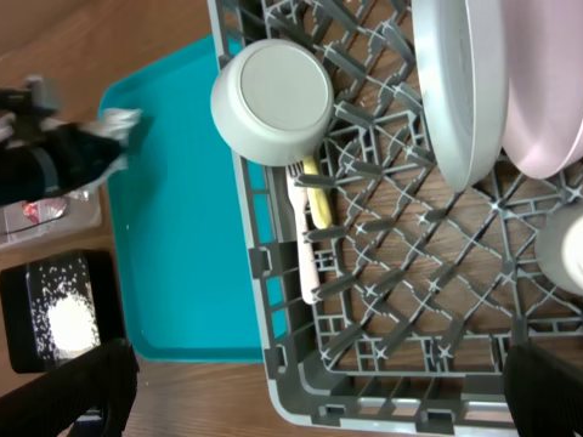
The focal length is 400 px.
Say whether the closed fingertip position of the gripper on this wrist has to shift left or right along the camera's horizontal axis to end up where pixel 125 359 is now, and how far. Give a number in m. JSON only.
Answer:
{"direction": "left", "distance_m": 0.045}

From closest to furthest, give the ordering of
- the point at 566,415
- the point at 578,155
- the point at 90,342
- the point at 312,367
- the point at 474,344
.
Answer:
the point at 566,415 < the point at 578,155 < the point at 474,344 < the point at 312,367 < the point at 90,342

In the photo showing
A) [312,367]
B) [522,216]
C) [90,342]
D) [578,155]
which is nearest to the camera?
[578,155]

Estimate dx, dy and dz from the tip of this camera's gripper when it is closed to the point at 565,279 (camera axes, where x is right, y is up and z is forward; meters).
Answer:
(0.175, -0.006, 0.153)

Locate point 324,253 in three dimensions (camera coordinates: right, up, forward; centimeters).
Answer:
(3.7, -3.8, 43.0)

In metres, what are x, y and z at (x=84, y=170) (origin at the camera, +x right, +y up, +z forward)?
(-0.239, 0.056, 0.473)

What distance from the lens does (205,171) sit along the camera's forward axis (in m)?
0.53

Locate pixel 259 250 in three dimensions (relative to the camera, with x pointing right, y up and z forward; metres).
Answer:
(-0.030, -0.031, 0.382)

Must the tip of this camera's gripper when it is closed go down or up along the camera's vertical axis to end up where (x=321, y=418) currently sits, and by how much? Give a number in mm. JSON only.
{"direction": "down", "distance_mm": 145}

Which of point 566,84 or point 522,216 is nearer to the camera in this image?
point 566,84

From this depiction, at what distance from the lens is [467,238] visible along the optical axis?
14.08 inches

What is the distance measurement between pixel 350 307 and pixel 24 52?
2.508 feet

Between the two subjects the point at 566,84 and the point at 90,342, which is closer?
the point at 566,84

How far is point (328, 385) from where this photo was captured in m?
0.40

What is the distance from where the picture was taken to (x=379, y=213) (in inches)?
15.98

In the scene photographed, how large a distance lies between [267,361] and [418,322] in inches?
5.98

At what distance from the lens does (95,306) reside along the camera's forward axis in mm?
614

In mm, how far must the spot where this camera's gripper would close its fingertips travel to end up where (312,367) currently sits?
342

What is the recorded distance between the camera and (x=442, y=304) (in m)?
0.37

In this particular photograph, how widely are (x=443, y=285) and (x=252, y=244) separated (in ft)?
0.61

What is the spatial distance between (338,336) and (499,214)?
18.6 cm

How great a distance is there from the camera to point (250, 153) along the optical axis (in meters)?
0.37

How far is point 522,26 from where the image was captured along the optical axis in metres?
0.27

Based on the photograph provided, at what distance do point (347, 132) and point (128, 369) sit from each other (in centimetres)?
35.4

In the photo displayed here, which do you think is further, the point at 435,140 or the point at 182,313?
the point at 182,313

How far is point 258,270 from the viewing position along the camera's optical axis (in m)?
0.38
